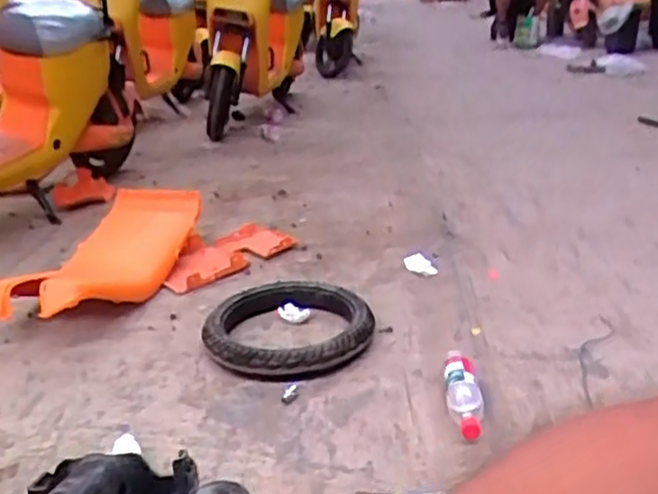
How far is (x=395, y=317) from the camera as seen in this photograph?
166.2cm

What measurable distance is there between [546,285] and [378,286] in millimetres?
431

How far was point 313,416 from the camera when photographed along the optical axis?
1.295 m

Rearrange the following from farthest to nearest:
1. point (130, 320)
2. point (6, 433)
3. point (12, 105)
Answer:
point (12, 105) > point (130, 320) > point (6, 433)

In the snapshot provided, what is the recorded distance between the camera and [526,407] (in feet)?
4.178

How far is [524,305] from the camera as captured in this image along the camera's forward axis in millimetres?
1614

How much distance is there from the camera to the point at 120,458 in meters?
0.498

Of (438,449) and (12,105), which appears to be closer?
(438,449)

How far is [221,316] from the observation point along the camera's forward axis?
1503 millimetres

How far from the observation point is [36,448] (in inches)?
46.58

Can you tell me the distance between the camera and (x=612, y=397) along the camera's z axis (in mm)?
1293

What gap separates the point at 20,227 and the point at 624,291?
5.989 ft

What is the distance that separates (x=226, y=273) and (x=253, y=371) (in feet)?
1.930

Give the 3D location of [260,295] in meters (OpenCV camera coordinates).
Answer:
(-0.159, 0.113, 1.611)

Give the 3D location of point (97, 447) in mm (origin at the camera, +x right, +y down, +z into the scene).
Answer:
(-401, 348, 1198)

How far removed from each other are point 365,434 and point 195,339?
0.532 m

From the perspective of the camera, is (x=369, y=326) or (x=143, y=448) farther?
(x=369, y=326)

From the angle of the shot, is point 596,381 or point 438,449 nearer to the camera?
point 438,449

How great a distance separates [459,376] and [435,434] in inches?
5.08

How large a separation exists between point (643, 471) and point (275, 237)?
1.867 metres

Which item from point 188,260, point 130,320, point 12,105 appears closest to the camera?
point 130,320

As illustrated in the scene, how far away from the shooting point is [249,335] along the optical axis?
1542 mm

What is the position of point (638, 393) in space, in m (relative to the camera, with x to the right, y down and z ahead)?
(0.597, 0.283, 1.332)
